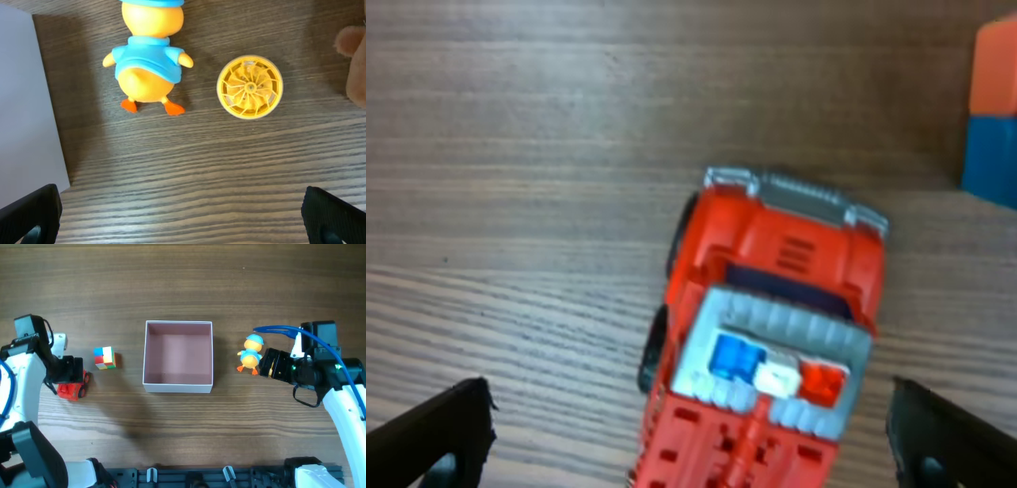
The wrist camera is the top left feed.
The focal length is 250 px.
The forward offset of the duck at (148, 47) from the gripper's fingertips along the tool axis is 0.13 m.
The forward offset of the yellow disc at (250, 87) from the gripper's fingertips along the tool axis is 0.11 m.
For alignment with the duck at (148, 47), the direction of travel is left.
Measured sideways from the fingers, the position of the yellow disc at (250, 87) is 0.05 m to the right.
